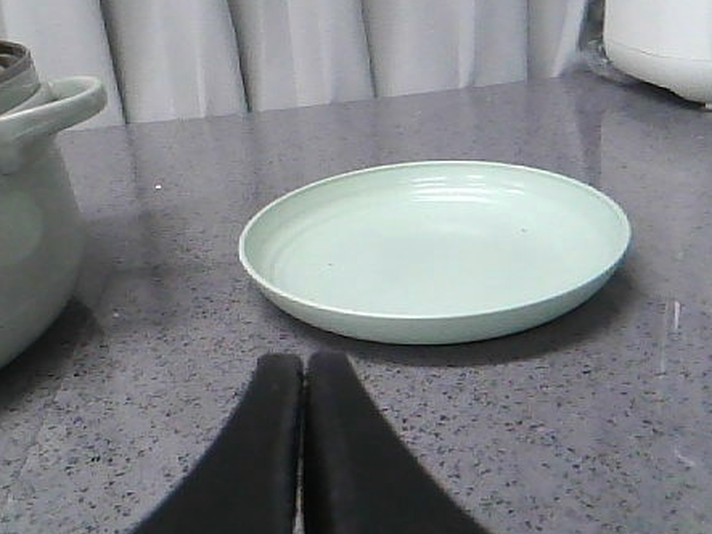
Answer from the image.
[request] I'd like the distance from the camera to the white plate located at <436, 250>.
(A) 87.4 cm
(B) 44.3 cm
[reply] (B) 44.3 cm
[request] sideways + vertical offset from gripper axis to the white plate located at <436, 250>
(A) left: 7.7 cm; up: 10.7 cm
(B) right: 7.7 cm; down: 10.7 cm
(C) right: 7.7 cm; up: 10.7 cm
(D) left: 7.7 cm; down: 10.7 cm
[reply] (B) right: 7.7 cm; down: 10.7 cm
